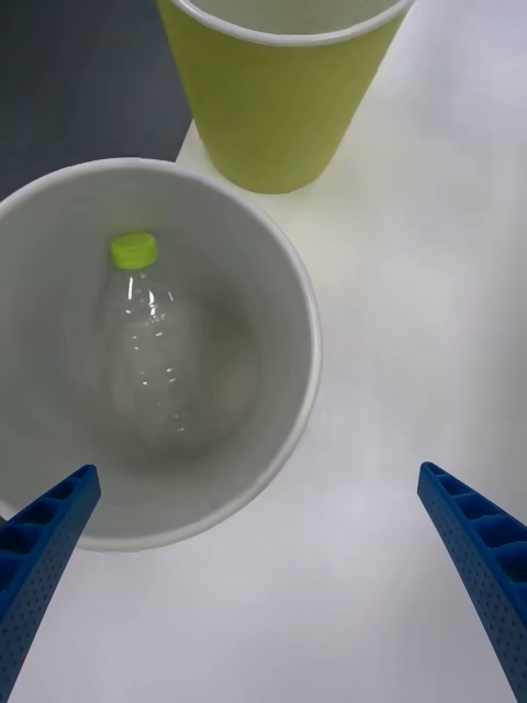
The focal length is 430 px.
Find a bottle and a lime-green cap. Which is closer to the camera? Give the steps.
Bottle: pixel (154, 347), depth ~ 40.3 cm
Lime-green cap: pixel (132, 249), depth ~ 29.3 cm
Depths: 29.3 < 40.3
Closer to the camera: lime-green cap
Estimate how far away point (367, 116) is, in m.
0.502
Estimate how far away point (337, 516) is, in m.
0.434
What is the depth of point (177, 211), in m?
0.268
